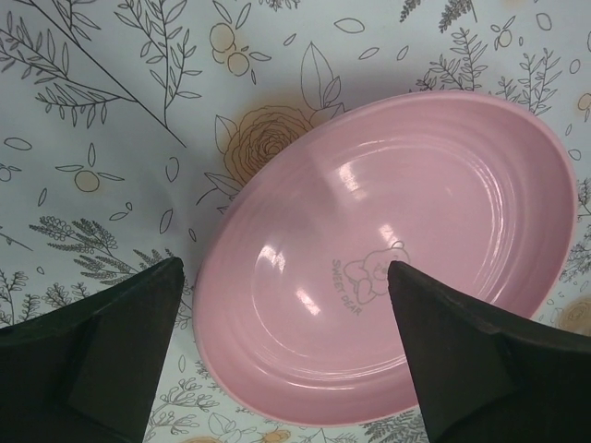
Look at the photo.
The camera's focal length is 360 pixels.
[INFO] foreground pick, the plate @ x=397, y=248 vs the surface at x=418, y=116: surface at x=418, y=116
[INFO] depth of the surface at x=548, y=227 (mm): 190
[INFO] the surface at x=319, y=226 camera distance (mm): 177
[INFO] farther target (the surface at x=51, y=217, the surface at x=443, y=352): surface at x=51, y=217
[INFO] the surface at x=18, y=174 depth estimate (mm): 137
